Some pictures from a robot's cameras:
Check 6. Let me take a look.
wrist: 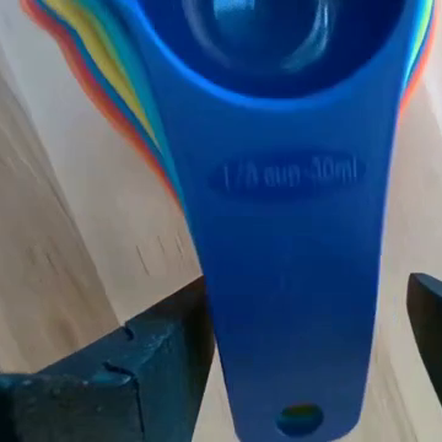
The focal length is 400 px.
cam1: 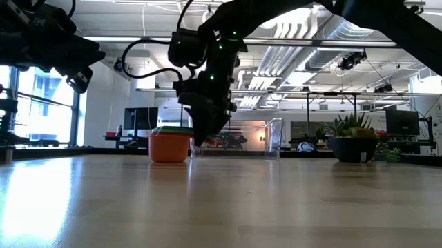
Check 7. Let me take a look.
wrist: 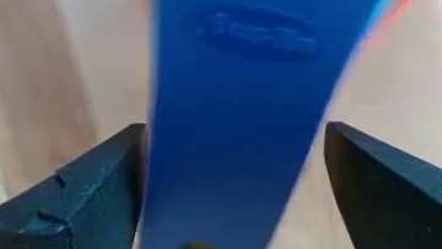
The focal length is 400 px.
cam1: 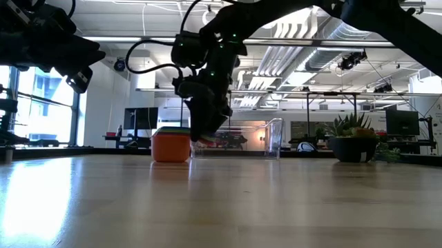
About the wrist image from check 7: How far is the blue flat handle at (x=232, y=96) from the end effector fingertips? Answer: 3.1 cm.
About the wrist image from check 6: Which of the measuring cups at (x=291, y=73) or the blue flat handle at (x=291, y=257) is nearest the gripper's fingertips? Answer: The blue flat handle.
